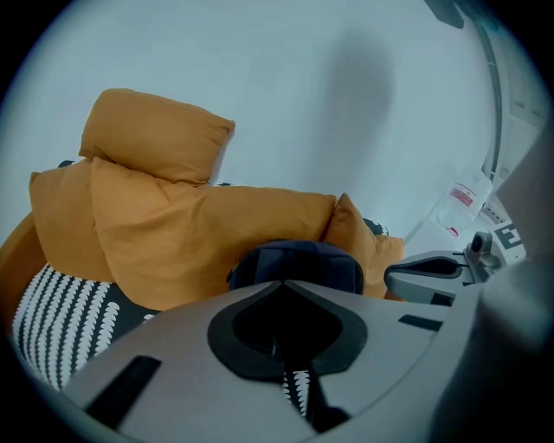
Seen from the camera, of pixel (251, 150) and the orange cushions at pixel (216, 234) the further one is pixel (251, 150).
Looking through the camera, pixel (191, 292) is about 0.205 meters away.
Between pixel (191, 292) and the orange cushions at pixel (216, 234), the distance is 0.139 meters.
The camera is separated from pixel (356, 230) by 0.249 meters.
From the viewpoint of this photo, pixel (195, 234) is 0.177 meters away.
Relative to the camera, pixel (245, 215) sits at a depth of 0.207 meters.
